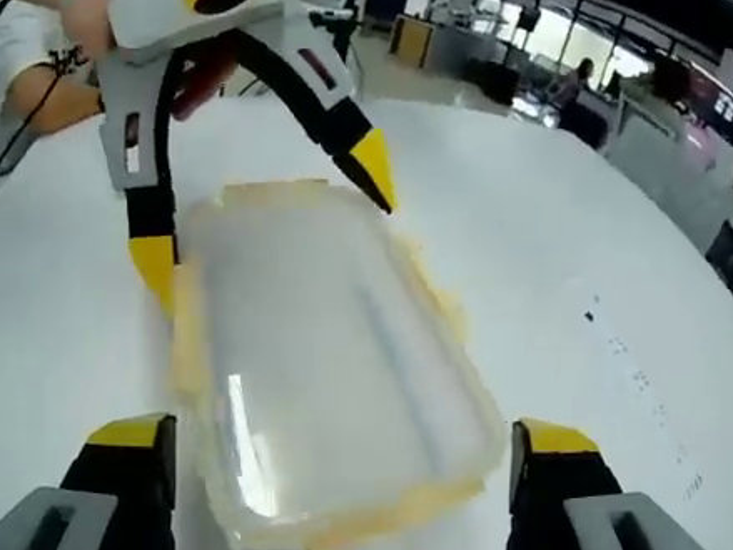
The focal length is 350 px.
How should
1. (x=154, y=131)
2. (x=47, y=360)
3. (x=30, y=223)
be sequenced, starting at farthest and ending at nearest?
(x=30, y=223) > (x=47, y=360) > (x=154, y=131)

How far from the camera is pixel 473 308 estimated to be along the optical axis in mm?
263

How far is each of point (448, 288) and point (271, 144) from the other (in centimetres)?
26.0

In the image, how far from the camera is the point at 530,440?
0.091m

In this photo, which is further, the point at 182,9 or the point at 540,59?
the point at 540,59

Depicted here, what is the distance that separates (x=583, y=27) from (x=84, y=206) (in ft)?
17.927

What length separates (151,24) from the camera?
3.27 inches

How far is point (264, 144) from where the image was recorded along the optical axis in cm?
37.8

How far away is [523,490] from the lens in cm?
7.3

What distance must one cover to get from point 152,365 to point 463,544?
0.200 metres

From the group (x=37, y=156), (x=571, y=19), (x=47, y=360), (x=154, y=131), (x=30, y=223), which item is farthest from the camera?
(x=571, y=19)

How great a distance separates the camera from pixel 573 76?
334.9 centimetres

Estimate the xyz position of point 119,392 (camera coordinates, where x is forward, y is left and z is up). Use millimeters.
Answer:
(156, 137, -67)

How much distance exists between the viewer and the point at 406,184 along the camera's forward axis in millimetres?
372

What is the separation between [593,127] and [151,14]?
442.4 cm

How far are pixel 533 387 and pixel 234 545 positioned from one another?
20.8cm

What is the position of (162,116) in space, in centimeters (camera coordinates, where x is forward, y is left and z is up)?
(12.7, 8.9, 7.1)

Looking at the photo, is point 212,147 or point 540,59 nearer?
point 212,147

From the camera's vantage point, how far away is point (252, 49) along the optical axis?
140 millimetres

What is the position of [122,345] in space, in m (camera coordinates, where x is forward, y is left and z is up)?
(0.176, 0.147, -0.044)

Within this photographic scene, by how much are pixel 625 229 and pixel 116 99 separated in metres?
0.631

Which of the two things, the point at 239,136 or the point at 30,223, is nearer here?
the point at 30,223

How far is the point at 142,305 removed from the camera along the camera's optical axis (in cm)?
20.0
